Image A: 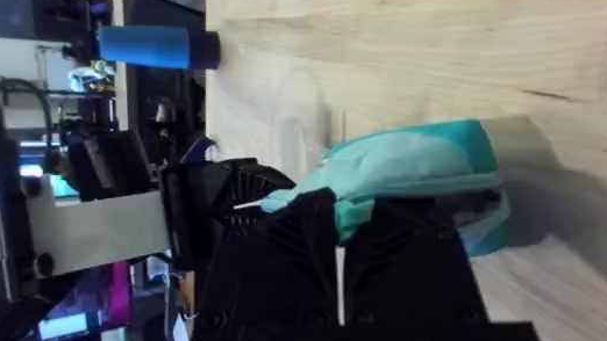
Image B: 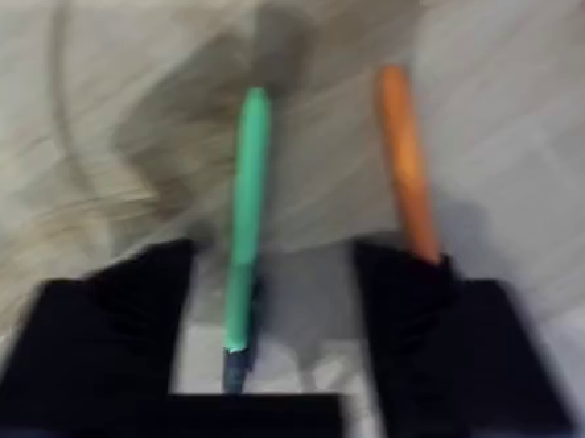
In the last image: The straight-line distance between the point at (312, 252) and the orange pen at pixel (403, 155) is 0.055m.
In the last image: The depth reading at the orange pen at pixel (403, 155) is 0.183m.
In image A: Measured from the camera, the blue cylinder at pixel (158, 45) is 0.780m away.
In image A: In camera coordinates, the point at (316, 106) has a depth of 0.474m.
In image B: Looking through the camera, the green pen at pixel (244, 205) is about 0.188m away.
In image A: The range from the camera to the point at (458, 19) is 0.279m.
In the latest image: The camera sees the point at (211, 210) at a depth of 0.197m.
